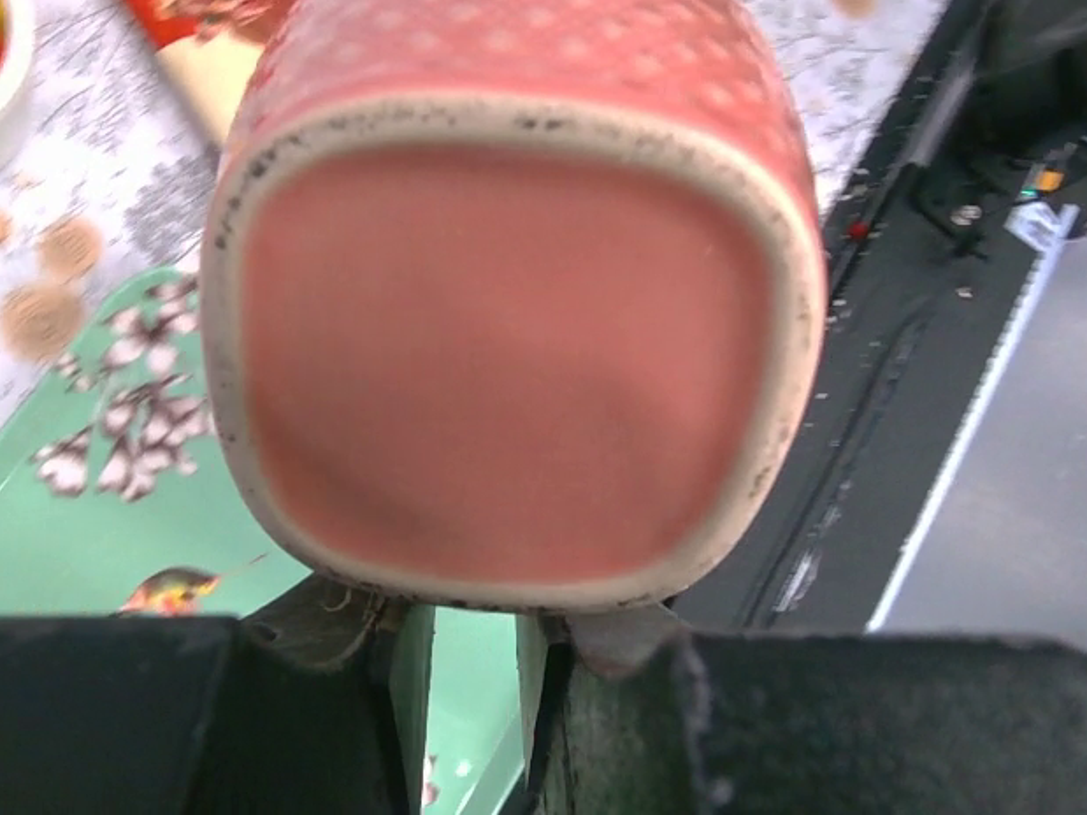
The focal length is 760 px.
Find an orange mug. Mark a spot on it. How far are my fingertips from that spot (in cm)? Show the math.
Where the fingertips would meet: pixel (473, 497), depth ~ 14.9 cm
Orange mug: pixel (515, 271), depth ~ 6.9 cm
Forward = object depth - fingertip depth = 6.9 - 14.9 = -8.0 cm
Right of the fingertips ~ 0.5 cm
Down from the fingertips ~ -3.1 cm
Straight-line distance = sqrt(forward**2 + right**2 + down**2) = sqrt((-8.0)**2 + 0.5**2 + (-3.1)**2) = 8.6 cm
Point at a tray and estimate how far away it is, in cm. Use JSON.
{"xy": [79, 512], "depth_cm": 37.0}
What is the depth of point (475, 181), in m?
0.07
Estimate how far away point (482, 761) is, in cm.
38.8
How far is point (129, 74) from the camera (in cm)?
40.5
